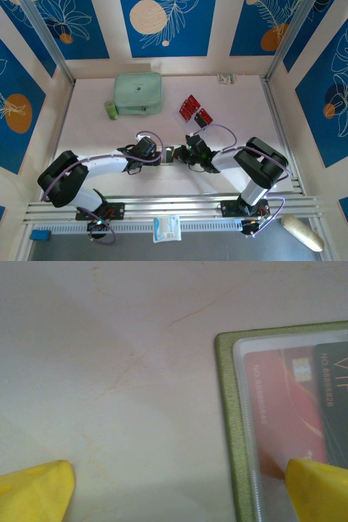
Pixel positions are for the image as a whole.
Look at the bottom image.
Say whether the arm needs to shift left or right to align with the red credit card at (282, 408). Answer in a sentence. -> Relative to my fingers, the red credit card at (282, 408) is on my right.
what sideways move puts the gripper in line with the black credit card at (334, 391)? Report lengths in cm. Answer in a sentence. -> Seen from the wrist camera, the black credit card at (334, 391) is offset from the fingertips by 7.7 centimeters to the right.
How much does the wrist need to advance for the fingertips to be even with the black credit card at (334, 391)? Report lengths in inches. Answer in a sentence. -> The approach-axis offset between the TCP and the black credit card at (334, 391) is 1.0 inches.
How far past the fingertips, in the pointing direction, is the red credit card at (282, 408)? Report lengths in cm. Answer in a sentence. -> Projected onto the approach axis, the distance from the fingertips to the red credit card at (282, 408) comes to 1.9 centimeters.
